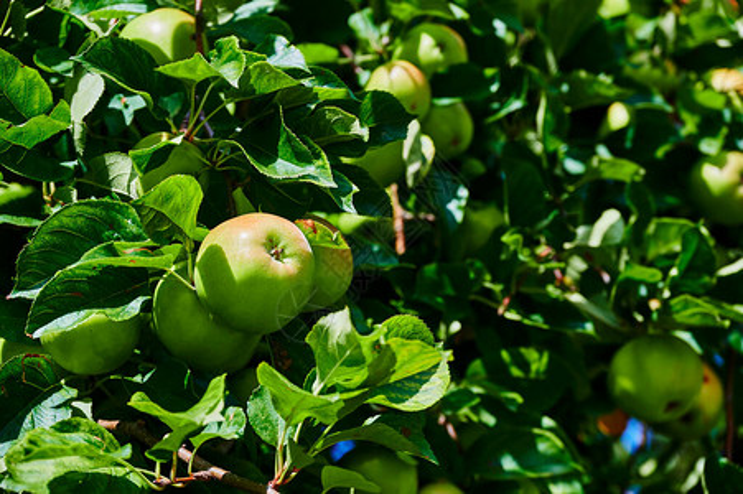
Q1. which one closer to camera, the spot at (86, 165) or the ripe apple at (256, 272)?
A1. the ripe apple at (256, 272)

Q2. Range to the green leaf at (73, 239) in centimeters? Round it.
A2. roughly 76 centimeters

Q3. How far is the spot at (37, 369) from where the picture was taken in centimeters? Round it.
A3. roughly 78 centimeters

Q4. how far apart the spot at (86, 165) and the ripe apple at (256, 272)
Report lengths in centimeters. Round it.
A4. roughly 18 centimeters

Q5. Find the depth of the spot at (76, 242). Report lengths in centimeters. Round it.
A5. roughly 76 centimeters

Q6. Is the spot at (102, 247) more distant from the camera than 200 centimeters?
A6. nope

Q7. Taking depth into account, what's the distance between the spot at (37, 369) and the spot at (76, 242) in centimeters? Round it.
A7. roughly 9 centimeters

